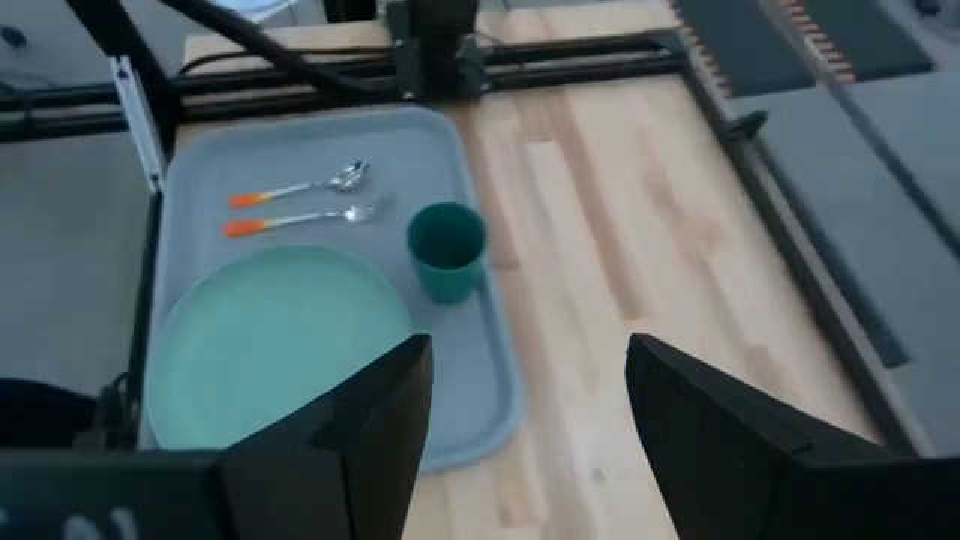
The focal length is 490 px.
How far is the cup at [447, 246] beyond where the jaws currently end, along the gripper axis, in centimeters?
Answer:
41.3 cm more.
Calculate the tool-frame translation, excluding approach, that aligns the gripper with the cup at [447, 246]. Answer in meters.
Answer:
Shift 0.051 m left and 0.105 m down.
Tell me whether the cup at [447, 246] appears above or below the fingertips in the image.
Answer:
In the image, the cup at [447, 246] is above the fingertips.
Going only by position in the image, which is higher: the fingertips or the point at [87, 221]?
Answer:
In the image, the point at [87, 221] appears higher than the fingertips.
